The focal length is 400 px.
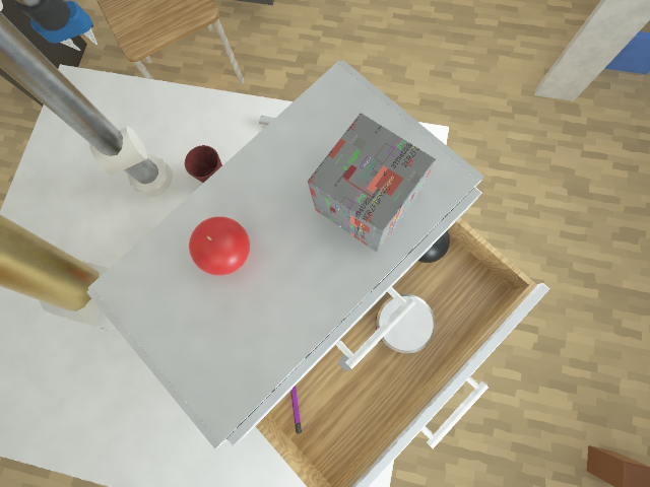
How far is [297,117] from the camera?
519 millimetres

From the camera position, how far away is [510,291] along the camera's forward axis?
61.6 centimetres

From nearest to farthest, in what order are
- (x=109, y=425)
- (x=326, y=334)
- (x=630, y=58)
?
(x=326, y=334) → (x=109, y=425) → (x=630, y=58)

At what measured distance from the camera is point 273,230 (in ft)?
1.593

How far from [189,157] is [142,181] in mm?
130

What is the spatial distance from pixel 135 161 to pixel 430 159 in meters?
0.678

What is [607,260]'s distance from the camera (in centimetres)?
180.4

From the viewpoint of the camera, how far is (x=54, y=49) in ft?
6.708

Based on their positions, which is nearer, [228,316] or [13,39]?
[228,316]

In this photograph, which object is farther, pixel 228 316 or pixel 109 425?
pixel 109 425

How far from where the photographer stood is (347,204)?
388 mm

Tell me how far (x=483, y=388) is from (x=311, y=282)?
0.948 feet

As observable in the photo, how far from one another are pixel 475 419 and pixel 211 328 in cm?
158.0

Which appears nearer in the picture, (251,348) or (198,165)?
(251,348)

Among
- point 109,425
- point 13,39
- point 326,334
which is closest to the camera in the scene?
point 326,334

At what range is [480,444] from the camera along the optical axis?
65.58 inches

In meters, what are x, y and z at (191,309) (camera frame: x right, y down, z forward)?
(-0.156, 0.078, 0.470)

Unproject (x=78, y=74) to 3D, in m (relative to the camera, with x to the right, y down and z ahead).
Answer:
(-0.659, -0.452, 1.077)

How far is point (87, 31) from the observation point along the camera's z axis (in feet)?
3.073

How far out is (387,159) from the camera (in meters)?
0.396

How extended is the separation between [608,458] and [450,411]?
0.573 metres

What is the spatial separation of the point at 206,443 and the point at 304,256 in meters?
0.592

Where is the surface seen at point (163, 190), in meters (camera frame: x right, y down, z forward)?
(-0.390, -0.129, 0.970)
